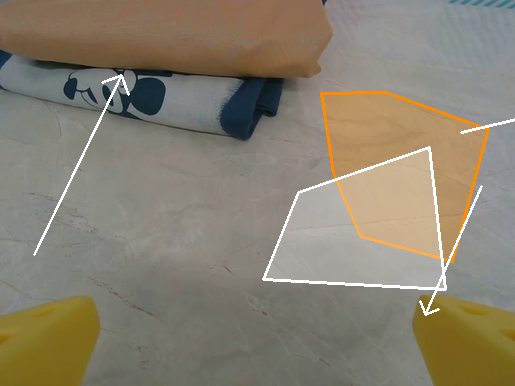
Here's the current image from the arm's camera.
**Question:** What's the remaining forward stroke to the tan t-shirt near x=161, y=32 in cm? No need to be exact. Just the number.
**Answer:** 15

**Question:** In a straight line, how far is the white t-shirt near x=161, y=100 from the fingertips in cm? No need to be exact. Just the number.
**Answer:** 16

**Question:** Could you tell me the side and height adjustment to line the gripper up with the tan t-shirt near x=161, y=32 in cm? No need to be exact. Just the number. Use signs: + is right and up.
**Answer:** -6, +8

